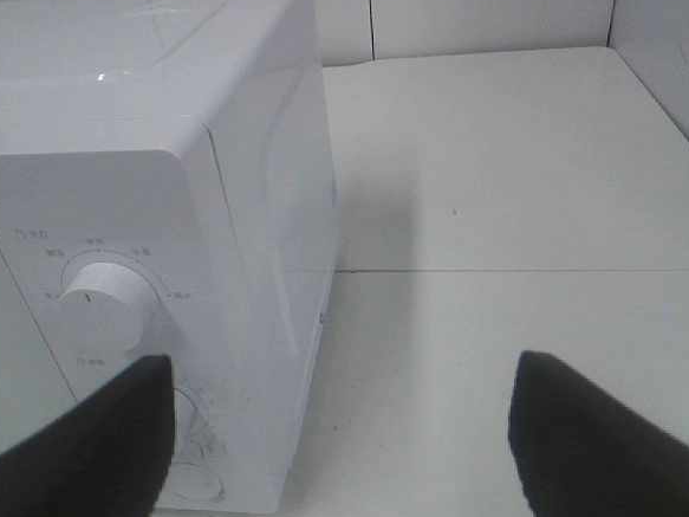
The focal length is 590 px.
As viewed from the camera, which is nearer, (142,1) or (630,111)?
(142,1)

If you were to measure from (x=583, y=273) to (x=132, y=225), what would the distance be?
42.2cm

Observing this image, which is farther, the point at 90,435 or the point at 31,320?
the point at 31,320

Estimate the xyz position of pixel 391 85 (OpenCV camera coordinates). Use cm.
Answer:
(7.6, -27.7, 94.4)

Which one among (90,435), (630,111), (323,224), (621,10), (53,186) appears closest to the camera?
(90,435)

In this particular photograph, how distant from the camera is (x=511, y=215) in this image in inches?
24.19

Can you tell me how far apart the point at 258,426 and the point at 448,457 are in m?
0.147

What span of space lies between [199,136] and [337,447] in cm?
25.3

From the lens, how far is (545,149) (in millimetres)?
725

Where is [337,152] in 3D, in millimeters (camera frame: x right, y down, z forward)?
(-9, -140, 771)

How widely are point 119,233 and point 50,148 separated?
0.041 metres

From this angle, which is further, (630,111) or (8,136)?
(630,111)

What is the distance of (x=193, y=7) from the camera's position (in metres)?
0.398

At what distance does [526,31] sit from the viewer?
3.184ft

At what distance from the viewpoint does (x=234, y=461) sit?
32.7cm

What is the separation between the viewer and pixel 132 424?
98 millimetres

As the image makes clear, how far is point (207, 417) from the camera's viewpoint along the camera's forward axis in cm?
30.6

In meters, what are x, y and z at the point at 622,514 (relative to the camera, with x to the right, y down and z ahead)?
(0.037, 0.034, 0.081)

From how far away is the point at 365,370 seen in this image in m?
0.463

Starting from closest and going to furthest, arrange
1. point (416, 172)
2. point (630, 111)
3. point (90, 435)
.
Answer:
point (90, 435)
point (416, 172)
point (630, 111)

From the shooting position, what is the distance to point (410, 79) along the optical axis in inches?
37.83

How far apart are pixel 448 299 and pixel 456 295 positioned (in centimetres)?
1.0

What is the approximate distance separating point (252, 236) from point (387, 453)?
190 mm
